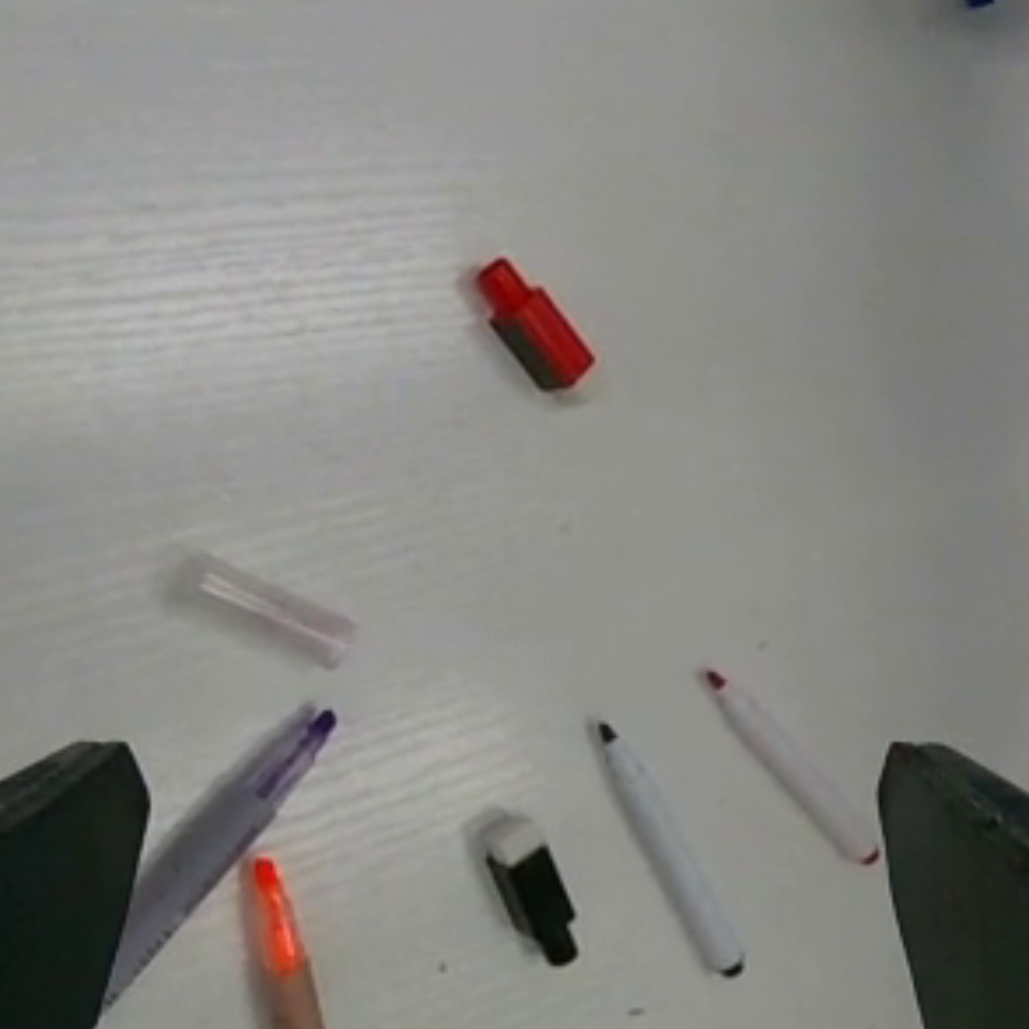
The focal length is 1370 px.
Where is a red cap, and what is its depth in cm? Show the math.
Pixel: (533, 323)
Endpoints: (486, 267), (575, 380)
Apparent size = sqrt((575 - 486)^2 + (380 - 267)^2) = 144 px
Actual size ≈ 3.4 cm
Depth = focal length * actual size / apparent size = 1370 * 3.4 / 144 = 32.3 cm
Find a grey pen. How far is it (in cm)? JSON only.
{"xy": [222, 848], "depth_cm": 30.3}
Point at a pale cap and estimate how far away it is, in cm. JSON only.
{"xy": [267, 603], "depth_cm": 30.3}
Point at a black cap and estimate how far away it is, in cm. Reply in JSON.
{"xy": [526, 883], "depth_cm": 34.3}
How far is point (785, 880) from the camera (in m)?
0.404
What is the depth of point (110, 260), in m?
0.281
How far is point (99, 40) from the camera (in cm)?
27.6
